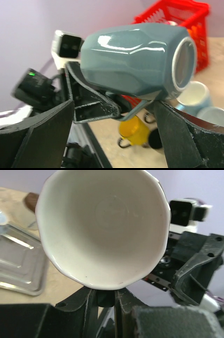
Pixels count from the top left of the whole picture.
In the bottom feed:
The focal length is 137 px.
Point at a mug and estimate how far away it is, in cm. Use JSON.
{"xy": [105, 222], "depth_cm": 11.4}
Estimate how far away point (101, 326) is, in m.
0.590
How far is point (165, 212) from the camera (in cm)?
8.3
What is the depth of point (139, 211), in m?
0.101
